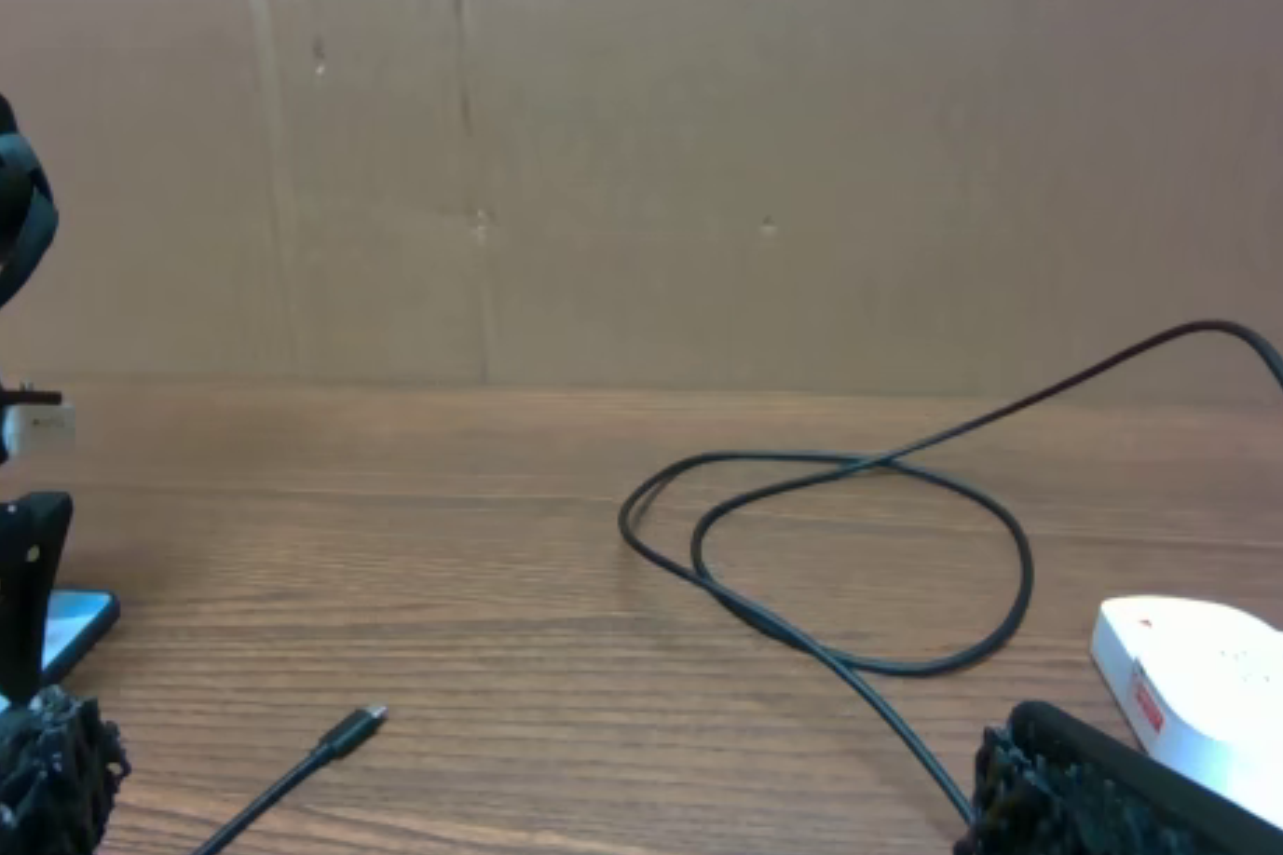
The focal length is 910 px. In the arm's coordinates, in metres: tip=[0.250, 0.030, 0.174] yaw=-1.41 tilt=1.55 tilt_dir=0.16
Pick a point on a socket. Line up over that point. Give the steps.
Socket: pixel (1253, 688)
Going straight down, the gripper lands: below the image
Error right in the image ~ 0.204 m
Error up in the image ~ 0.142 m
Image right, in the arm's axes = (cos(yaw), sin(yaw)) = (cos(-1.41), sin(-1.41)) = (0.160, -0.987)
Image up, in the arm's axes = (-sin(yaw), cos(yaw)) = (0.987, 0.160)
Move = error right * image right + error up * image up = 0.204 * (0.160, -0.987) + 0.142 * (0.987, 0.160) = (0.173, -0.179) m
Goal = tip + move = (0.250, 0.030) + (0.173, -0.179) = (0.423, -0.149) m
Length of the move = sqrt(0.173**2 + (-0.179)**2) = 0.249 m
Already lined up (within 0.02 m)? 0.249 >= 0.02, so no
